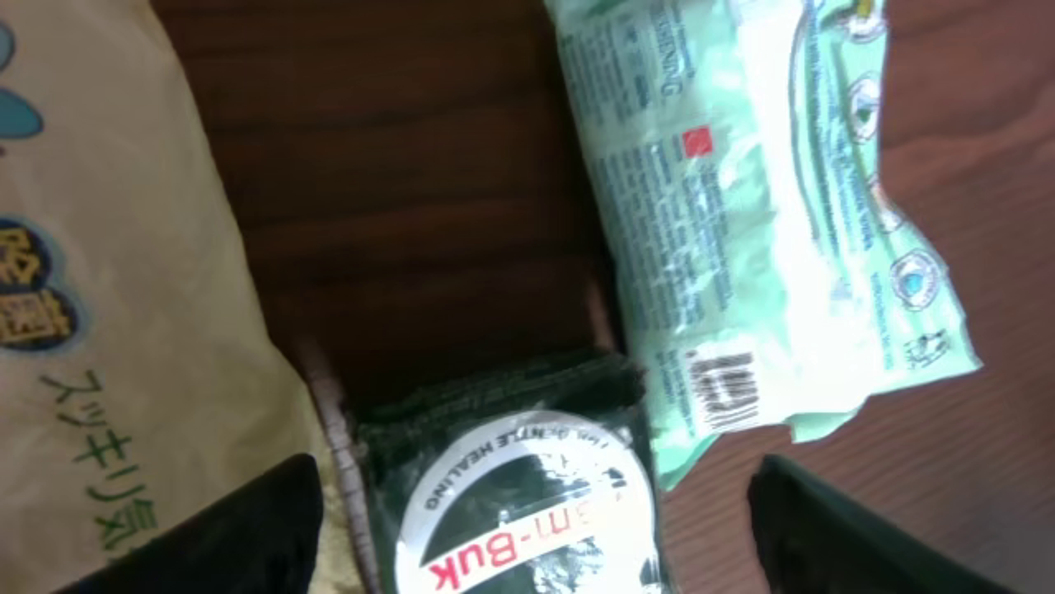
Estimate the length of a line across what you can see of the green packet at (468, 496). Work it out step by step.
True size ≈ 5.9 cm
Edges: (367, 513), (652, 467)
Size in pixels = √((652 − 367)² + (513 − 467)²) = 289 px
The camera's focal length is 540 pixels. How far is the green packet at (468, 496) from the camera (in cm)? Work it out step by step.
Depth = focal length × true size ÷ size in pixels = 540 × 5.9 ÷ 289 = 11.0 cm
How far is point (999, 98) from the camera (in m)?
0.178
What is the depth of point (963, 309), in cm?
18.4
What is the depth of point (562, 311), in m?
0.133
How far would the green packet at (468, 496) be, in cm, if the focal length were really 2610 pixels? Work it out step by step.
Depth = focal length × true size ÷ size in pixels = 2610 × 5.9 ÷ 289 = 53.3 cm
